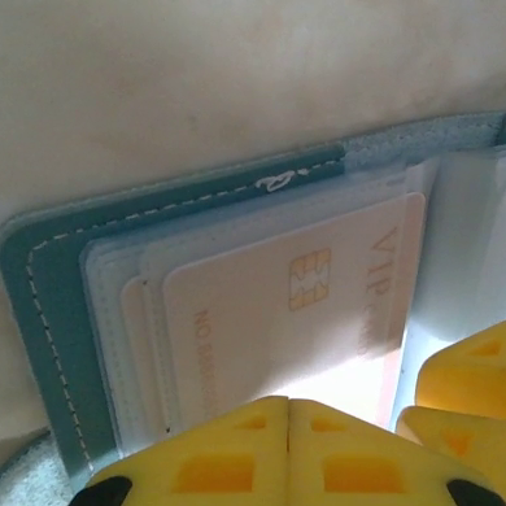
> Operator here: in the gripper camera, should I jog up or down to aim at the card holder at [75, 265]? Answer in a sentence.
Move the hand up.
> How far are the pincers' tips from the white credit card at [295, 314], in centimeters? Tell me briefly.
Close to 2.0 cm.
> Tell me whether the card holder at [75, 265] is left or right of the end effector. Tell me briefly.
Should be left.
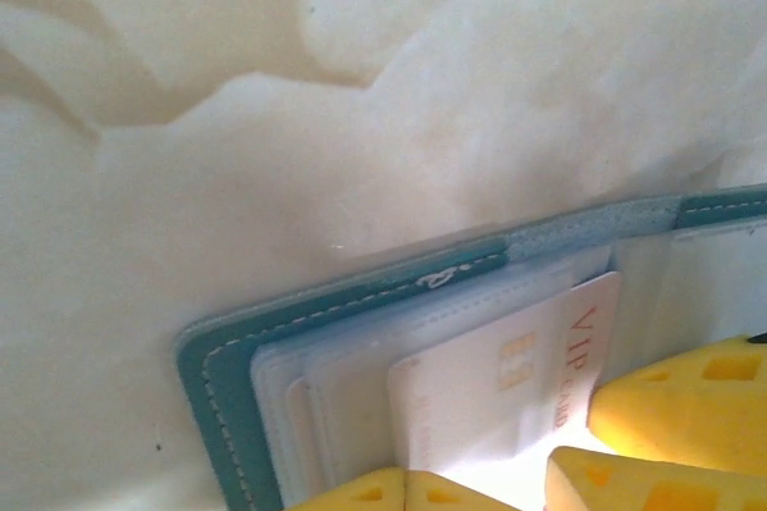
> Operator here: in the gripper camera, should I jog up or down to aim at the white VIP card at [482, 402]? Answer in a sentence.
Move the hand up.
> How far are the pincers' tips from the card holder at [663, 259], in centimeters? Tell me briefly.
Close to 7.4 cm.
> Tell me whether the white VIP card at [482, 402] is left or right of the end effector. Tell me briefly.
Should be right.
